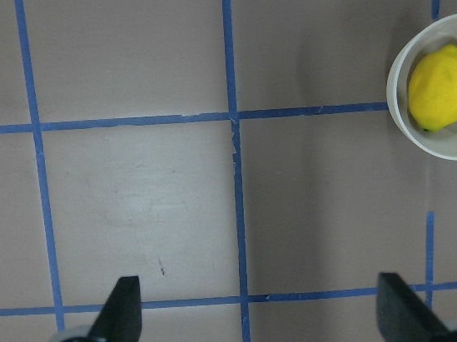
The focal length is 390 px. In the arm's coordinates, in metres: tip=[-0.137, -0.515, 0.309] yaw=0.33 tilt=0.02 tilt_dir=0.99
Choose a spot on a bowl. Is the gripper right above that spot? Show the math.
Bowl: at (396, 112)
Spot straight below the gripper: (234, 164)
Gap right in the picture ≈ 0.169 m
Gap up in the picture ≈ 0.061 m
Picture right, in the arm's axes = (cos(yaw), sin(yaw)) = (cos(0.33), sin(0.33)) = (0.946, 0.324)
Picture up, in the arm's axes = (-sin(yaw), cos(yaw)) = (-0.324, 0.946)
Move = gap right × picture right + gap up × picture up = 0.169 × (0.946, 0.324) + 0.061 × (-0.324, 0.946) = (0.140, 0.112) m
Target = tip + move = (-0.137, -0.515) + (0.140, 0.112) = (0.003, -0.403) m
Length of the move = √(0.140² + 0.112²) = 0.179 m
Lined up (within 0.02 m)? 0.179 ≥ 0.02, so no
